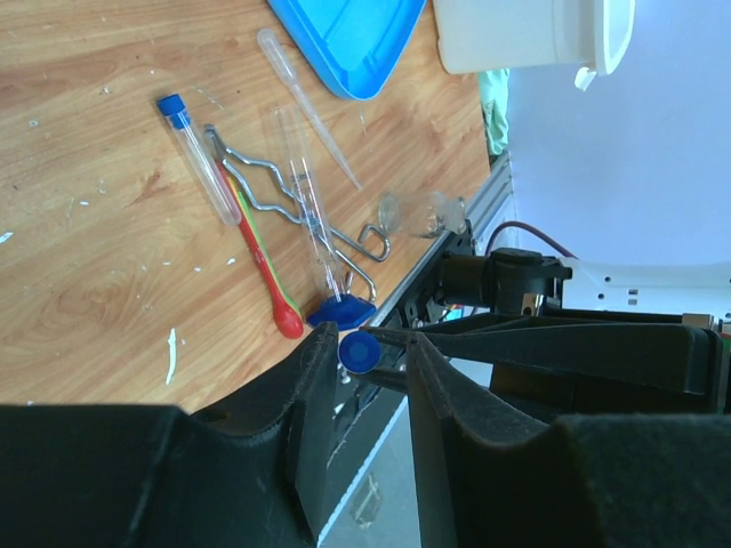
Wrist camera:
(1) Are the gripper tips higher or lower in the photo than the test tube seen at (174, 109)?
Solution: Lower
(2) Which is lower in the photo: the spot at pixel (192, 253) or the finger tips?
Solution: The finger tips
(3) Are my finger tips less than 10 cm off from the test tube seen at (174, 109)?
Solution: Nope
